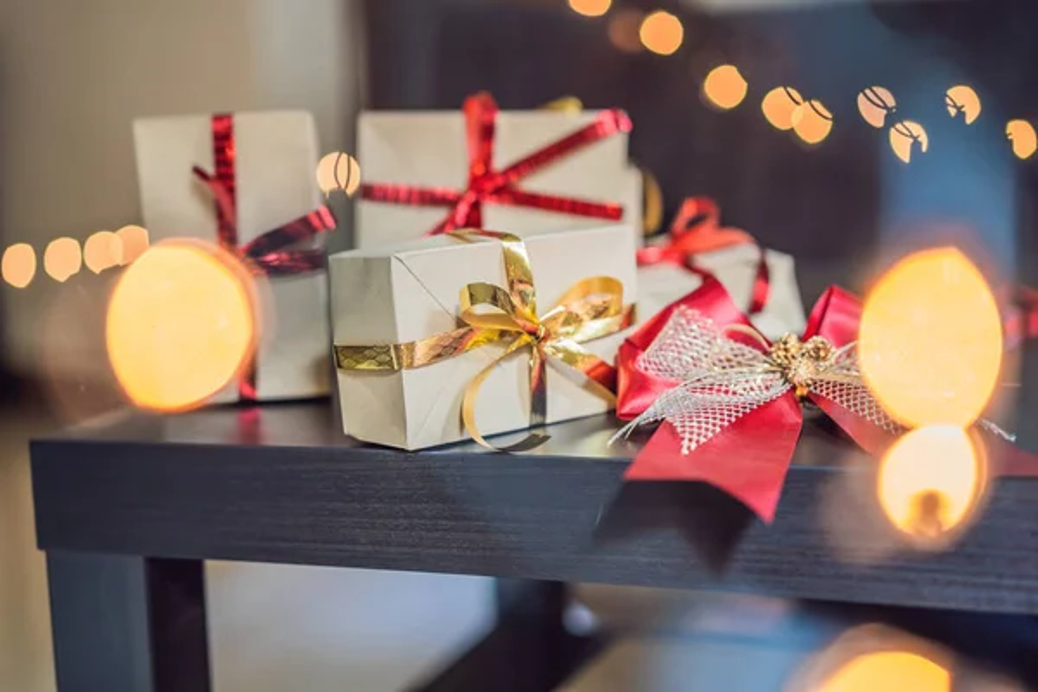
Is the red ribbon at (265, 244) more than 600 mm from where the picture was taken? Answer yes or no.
Yes.
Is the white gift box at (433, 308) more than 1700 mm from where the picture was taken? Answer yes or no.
No.
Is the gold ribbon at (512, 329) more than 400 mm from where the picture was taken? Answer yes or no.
Yes.
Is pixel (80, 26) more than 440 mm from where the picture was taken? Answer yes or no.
Yes.
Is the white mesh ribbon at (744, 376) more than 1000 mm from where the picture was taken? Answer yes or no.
No.
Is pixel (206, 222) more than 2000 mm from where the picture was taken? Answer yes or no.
No.
